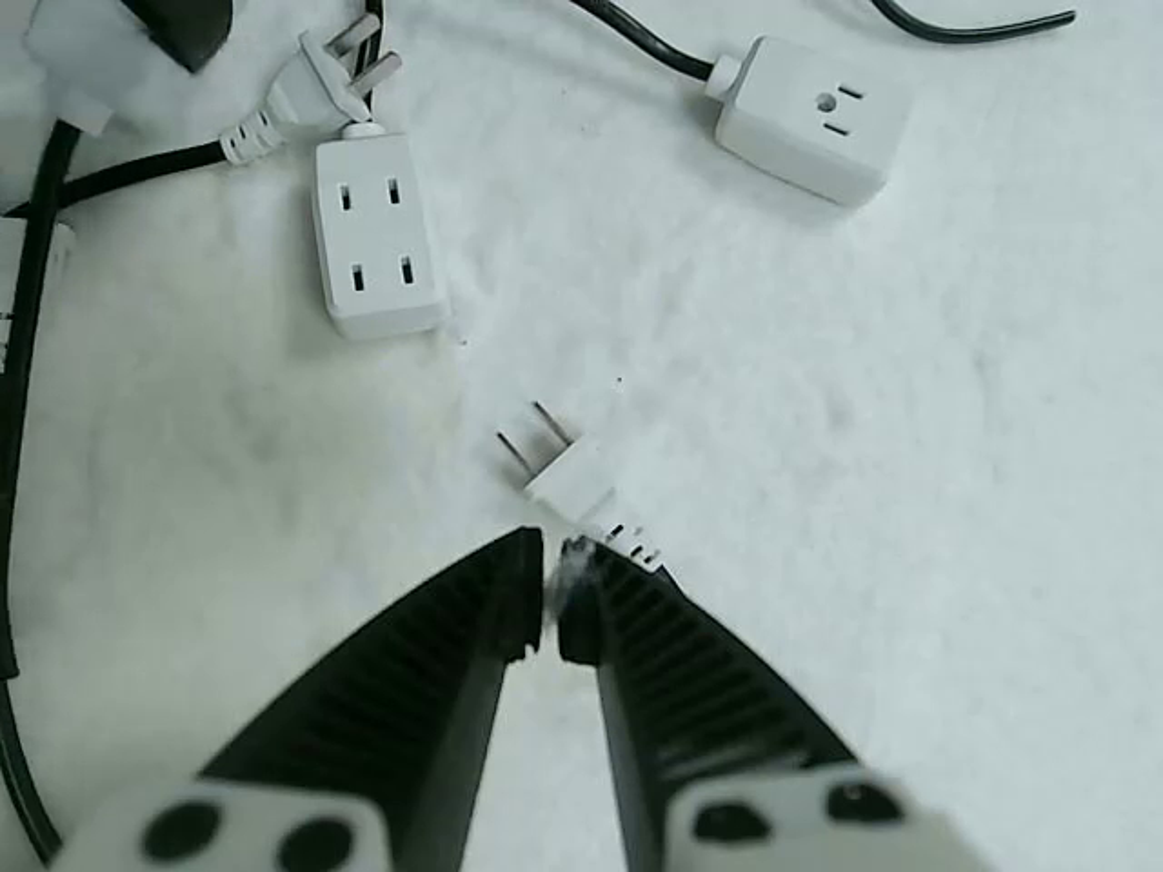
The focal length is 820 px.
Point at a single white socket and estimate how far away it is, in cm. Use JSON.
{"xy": [818, 118], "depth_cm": 22.1}
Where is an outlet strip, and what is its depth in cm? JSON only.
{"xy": [373, 237], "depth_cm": 20.5}
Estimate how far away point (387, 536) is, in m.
0.212
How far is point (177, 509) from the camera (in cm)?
20.8
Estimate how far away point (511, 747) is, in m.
0.206
